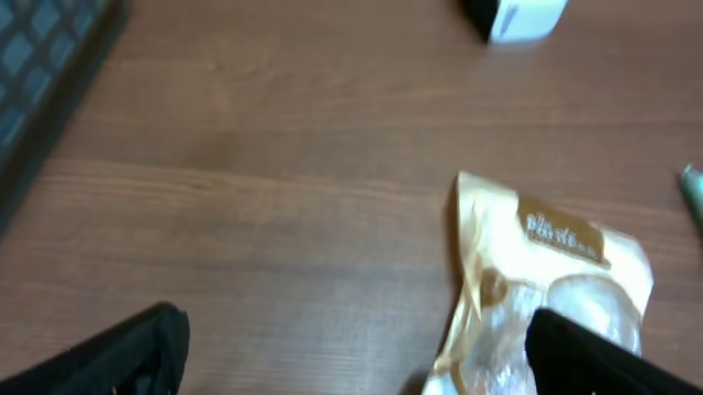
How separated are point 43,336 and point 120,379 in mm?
189

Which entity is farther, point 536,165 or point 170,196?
point 536,165

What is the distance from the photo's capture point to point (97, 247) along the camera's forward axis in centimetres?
23.1

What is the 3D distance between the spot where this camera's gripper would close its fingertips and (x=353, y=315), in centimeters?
14.1

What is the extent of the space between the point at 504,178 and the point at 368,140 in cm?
12.1

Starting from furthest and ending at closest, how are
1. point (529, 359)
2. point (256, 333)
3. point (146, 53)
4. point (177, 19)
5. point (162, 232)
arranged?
point (177, 19) → point (146, 53) → point (162, 232) → point (256, 333) → point (529, 359)

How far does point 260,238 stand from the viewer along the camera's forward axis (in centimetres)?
24.9

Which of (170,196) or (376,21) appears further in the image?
(376,21)

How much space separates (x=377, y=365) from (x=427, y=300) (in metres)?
0.055

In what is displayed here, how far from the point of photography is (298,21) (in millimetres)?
381

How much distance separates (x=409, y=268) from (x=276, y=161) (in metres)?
0.131

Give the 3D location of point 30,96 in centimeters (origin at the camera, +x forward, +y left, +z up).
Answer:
(22.3, 20.5, 6.5)

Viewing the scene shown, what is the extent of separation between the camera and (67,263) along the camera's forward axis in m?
0.224

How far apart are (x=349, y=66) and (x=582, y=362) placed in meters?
0.329

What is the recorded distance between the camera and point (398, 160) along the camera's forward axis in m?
0.300

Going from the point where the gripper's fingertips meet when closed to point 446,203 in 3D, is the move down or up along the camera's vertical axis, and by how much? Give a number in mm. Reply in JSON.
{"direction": "up", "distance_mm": 30}

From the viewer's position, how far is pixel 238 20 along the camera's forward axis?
1.217 ft

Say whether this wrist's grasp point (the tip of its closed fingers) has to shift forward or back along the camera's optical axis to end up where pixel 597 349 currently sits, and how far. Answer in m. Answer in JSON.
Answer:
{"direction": "back", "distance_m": 0.025}

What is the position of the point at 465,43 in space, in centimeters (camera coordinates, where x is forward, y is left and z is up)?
(39.9, -12.4, 17.4)

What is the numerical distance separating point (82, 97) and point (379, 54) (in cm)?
27.1

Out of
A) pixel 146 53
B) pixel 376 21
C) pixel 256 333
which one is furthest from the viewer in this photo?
pixel 376 21

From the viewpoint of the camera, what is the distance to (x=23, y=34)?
0.211 metres

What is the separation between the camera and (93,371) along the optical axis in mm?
65

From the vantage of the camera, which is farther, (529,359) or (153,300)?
(153,300)

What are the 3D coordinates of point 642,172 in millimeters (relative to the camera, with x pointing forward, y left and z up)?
(329, -268, 24)

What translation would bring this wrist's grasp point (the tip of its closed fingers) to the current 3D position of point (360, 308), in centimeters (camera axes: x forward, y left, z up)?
(13.8, -0.5, -3.8)

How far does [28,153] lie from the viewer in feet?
0.765
